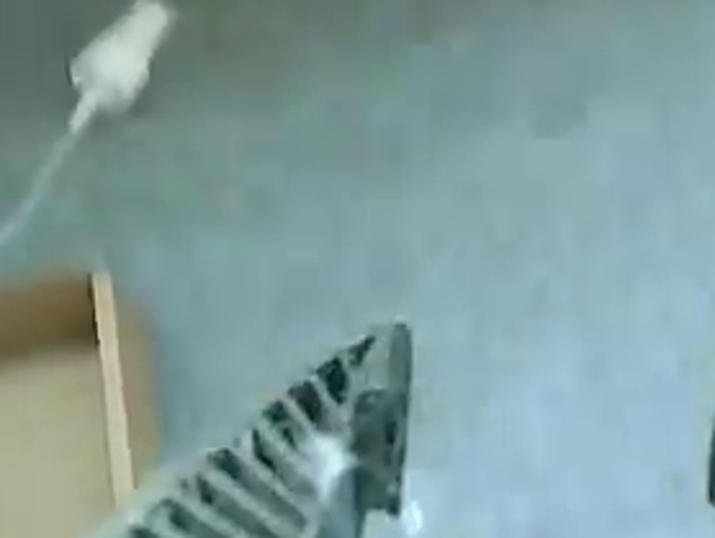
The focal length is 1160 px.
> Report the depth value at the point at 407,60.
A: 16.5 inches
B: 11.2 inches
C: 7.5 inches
A
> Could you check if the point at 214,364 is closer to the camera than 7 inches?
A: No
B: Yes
A
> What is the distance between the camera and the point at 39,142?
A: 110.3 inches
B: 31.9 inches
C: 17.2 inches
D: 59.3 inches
C
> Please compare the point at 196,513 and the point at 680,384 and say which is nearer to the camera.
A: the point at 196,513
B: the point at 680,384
A
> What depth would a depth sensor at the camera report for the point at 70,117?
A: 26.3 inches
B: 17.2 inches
B
